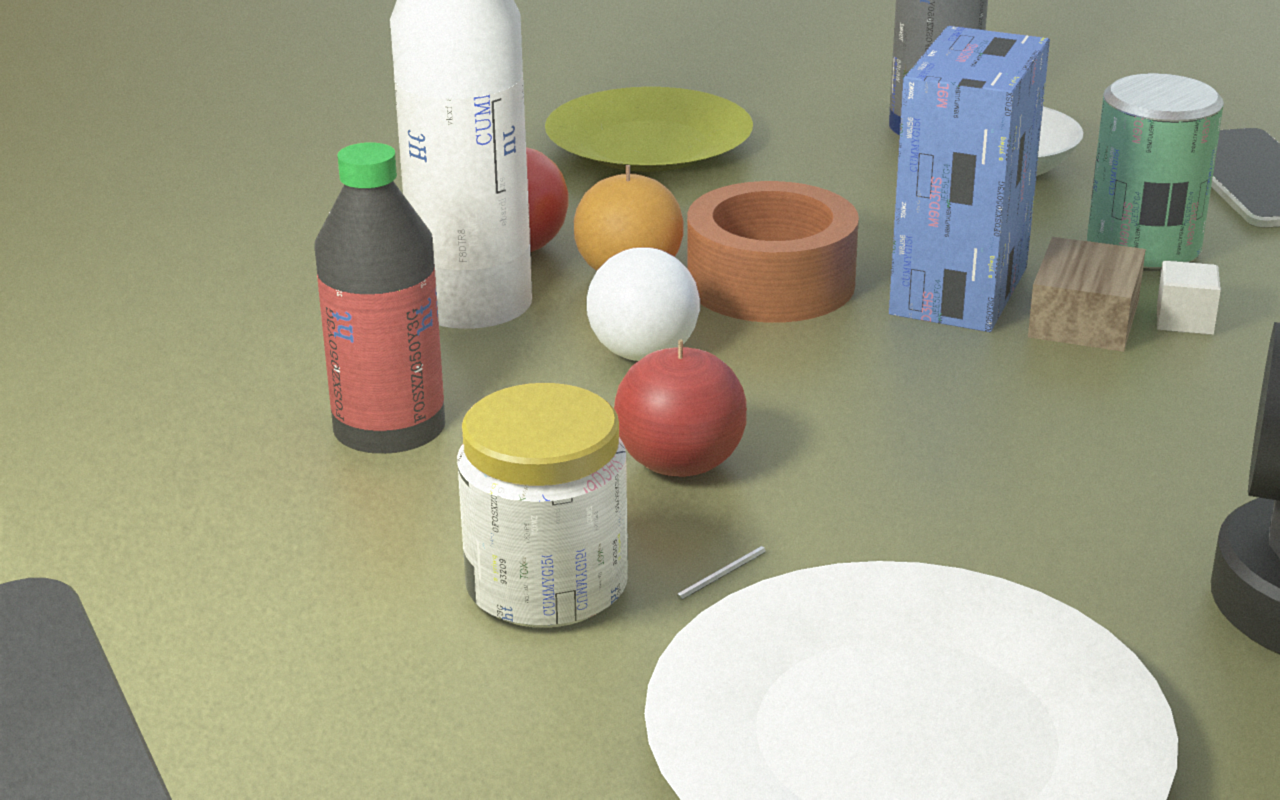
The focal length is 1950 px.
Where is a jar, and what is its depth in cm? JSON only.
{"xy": [543, 504], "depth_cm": 88.9}
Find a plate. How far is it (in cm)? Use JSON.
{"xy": [649, 127], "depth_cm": 146.9}
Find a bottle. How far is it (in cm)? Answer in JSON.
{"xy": [379, 310], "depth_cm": 102.7}
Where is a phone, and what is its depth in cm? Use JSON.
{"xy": [1249, 175], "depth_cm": 137.1}
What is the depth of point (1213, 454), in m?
1.063
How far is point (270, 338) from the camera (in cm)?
118.9
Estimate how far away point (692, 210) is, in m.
1.231
